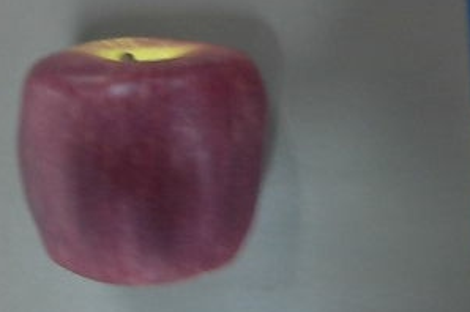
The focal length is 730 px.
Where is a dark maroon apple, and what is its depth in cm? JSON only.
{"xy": [144, 128], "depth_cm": 22.9}
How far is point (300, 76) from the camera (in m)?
0.261
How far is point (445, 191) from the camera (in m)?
0.263
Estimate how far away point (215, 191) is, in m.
0.239
